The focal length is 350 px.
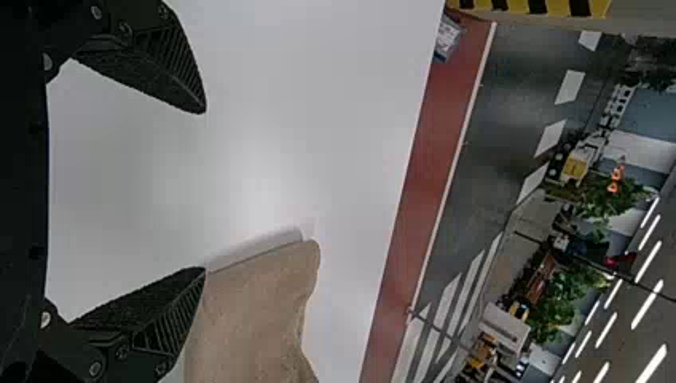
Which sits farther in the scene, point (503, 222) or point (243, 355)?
point (503, 222)

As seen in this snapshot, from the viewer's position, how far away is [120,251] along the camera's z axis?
0.949ft

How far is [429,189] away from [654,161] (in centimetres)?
1205.4

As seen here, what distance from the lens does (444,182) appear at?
10.306 ft

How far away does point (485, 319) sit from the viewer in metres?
7.20

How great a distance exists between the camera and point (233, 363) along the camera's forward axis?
44.4cm

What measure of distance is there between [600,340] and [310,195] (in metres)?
10.99

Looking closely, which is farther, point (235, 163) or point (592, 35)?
point (592, 35)

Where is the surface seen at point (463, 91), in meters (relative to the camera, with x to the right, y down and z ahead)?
(0.996, -0.784, 2.745)

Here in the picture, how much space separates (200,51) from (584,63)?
7.75 meters

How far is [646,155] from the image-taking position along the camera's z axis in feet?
35.64

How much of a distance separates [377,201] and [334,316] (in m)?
0.23

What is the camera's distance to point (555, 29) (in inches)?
158.67

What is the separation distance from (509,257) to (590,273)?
4.81 metres

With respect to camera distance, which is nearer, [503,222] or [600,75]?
[503,222]

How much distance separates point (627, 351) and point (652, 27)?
23.911ft

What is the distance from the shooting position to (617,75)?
10.51 meters

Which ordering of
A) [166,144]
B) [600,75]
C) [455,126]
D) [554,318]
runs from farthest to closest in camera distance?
[554,318], [600,75], [455,126], [166,144]

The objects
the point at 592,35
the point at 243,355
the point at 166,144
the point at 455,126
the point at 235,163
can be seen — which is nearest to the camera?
the point at 166,144

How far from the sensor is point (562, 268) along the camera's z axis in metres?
10.60

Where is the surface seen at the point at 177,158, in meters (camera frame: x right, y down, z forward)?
(-0.139, -0.027, 0.298)

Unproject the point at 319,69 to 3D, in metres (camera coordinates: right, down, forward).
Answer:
(-0.021, -0.134, 0.383)

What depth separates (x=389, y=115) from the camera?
52.2 centimetres
